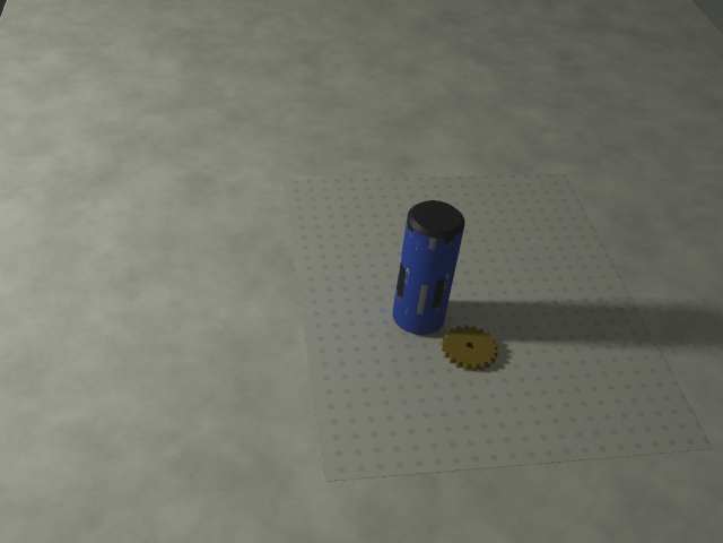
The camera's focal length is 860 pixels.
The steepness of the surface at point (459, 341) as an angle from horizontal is 0 degrees.
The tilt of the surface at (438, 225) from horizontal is 1 degree.
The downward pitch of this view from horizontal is 42 degrees.
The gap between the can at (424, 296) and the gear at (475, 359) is 9 millimetres.
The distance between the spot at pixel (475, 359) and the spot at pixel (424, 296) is 79 millimetres.
